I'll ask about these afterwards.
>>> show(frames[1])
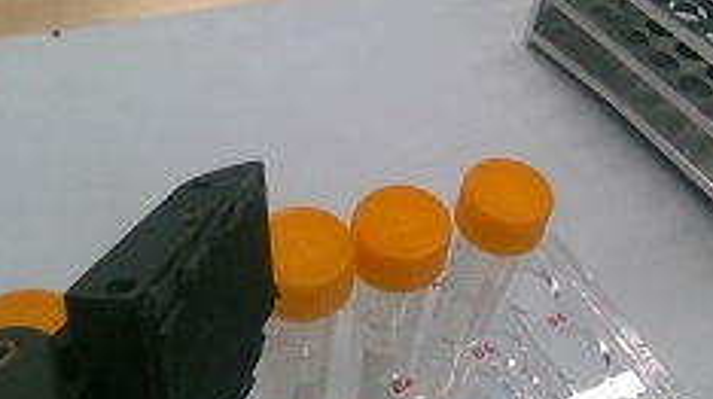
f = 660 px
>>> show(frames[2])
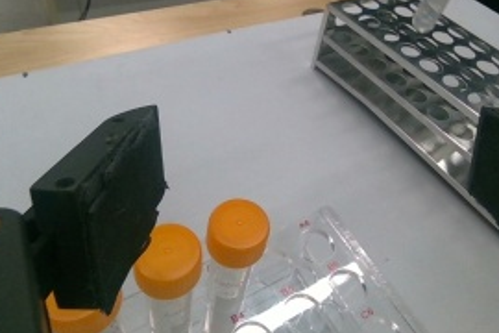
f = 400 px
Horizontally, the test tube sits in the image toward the left.
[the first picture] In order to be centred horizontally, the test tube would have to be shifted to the left.
